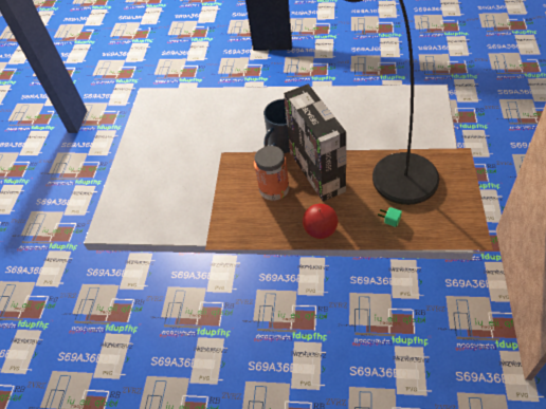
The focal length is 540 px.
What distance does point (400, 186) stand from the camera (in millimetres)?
1181

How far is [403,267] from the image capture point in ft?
6.026

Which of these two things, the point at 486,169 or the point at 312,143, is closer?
the point at 312,143

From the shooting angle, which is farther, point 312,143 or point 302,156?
point 302,156

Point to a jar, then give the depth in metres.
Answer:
(271, 172), 1.137 metres

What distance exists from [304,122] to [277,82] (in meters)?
1.436

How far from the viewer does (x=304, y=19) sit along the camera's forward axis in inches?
108.27

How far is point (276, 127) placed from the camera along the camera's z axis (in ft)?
4.047

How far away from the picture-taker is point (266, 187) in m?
1.177

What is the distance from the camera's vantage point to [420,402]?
1.569 metres

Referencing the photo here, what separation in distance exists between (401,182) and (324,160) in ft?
0.678

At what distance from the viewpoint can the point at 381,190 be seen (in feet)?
3.879

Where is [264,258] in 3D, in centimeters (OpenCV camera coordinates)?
(-3.1, 19.0, 191.5)

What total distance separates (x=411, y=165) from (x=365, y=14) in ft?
5.761

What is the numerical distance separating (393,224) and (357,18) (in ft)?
6.121

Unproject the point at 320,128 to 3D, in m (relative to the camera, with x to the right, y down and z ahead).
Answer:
(0.093, -0.151, 1.071)

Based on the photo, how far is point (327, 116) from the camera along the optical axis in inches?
42.85

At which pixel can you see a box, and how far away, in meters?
(316, 142), 1.067 meters

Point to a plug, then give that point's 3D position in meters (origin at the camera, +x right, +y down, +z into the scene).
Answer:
(392, 217), at (0.248, 0.026, 1.126)
